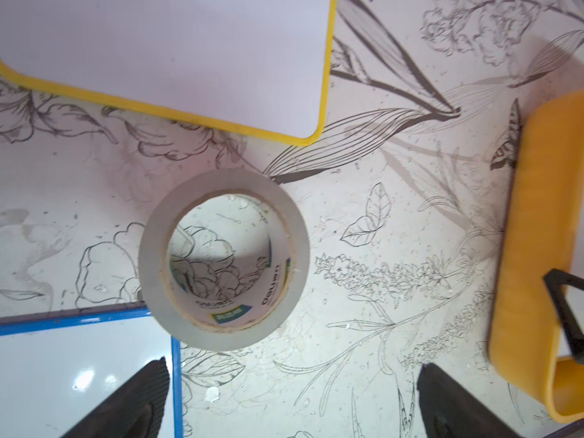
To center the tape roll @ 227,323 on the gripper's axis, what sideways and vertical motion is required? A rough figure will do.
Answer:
4 centimetres to the left, 4 centimetres down
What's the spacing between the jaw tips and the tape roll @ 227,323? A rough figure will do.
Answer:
8 centimetres
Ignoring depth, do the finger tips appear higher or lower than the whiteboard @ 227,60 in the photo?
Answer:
lower
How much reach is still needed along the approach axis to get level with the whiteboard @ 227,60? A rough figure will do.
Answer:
16 centimetres
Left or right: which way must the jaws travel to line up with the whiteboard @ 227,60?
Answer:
left
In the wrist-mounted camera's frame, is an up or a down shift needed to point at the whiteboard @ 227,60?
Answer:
up
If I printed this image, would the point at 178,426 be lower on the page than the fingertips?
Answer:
yes
